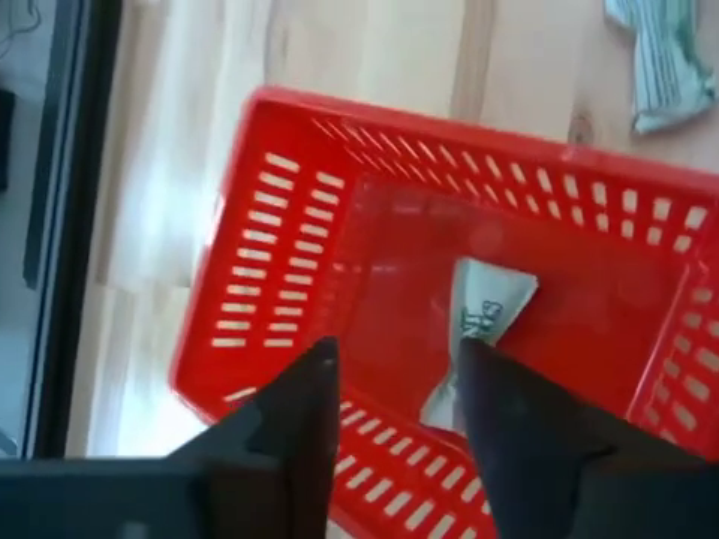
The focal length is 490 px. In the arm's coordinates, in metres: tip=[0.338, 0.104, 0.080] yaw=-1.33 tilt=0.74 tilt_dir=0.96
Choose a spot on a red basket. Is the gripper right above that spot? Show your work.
Red basket: pixel (373, 192)
Spot straight below the gripper: (489, 359)
Error right in the picture: about -0.041 m
Error up in the picture: about 0.067 m
Picture right, in the arm's axes = (cos(yaw), sin(yaw)) = (cos(-1.33), sin(-1.33)) = (0.238, -0.971)
Picture up, in the arm's axes = (-sin(yaw), cos(yaw)) = (0.971, 0.238)
Move = error right * picture right + error up * picture up = -0.041 * (0.238, -0.971) + 0.067 * (0.971, 0.238) = (0.055, 0.056) m
Target = tip + move = (0.338, 0.104) + (0.055, 0.056) = (0.393, 0.160) m
Length of the move = sqrt(0.055^2 + 0.056^2) = 0.078 m
Lined up (within 0.02 m)? 0.078 >= 0.02, so no
